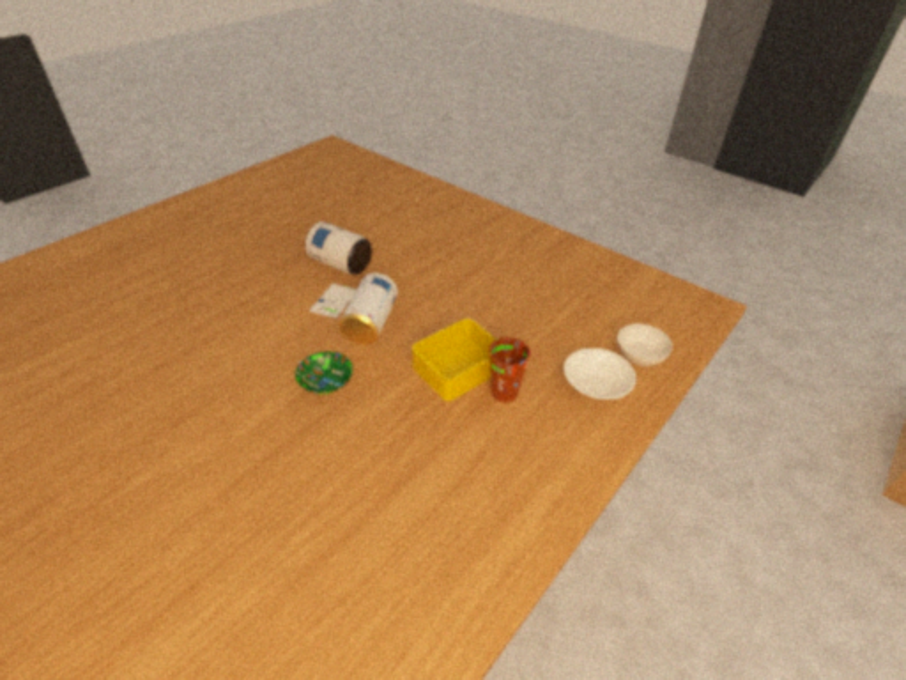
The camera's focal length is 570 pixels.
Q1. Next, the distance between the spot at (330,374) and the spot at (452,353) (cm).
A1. roughly 19.8 cm

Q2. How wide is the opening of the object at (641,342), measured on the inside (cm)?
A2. roughly 8.3 cm

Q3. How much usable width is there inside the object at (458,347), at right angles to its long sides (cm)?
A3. roughly 9.0 cm

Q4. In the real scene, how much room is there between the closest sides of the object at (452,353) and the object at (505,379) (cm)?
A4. roughly 1.0 cm

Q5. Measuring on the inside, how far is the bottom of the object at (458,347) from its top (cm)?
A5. roughly 4.1 cm

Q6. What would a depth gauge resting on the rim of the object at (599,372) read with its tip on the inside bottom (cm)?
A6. roughly 2.6 cm

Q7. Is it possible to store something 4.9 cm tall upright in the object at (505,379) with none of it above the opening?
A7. yes

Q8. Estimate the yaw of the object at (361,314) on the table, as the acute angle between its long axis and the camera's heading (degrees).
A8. roughly 11°

